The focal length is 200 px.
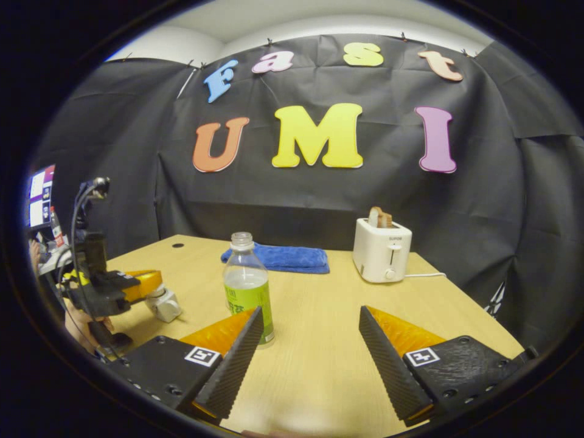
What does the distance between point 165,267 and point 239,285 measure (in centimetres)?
51.0

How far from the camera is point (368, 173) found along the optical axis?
647mm

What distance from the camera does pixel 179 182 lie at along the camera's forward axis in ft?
3.252

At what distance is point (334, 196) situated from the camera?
70.6cm

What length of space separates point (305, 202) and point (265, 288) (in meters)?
0.542

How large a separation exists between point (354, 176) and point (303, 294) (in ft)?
1.615

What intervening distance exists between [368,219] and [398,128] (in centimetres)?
41.7

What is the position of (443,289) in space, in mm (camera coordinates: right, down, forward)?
(393, 214, 367)

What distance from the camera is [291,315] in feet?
1.155

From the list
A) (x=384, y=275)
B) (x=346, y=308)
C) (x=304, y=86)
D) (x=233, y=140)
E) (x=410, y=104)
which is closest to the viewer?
(x=346, y=308)

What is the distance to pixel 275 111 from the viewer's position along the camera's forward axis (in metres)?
0.769

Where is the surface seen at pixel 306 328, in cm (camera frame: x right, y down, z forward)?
(2.0, 22.9, 30.7)

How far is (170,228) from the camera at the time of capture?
1.057 metres

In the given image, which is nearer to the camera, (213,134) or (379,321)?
(379,321)

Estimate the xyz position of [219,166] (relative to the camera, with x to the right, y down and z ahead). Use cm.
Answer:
(-36.1, -29.0, 88.9)

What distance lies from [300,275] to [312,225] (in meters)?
0.265

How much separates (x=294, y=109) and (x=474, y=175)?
2.598ft

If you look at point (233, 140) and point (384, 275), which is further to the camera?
point (233, 140)

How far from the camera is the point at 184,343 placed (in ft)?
0.225

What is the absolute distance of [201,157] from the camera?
93.2cm

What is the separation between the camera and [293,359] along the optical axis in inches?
8.86

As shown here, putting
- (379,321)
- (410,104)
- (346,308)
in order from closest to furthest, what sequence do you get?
(379,321)
(346,308)
(410,104)
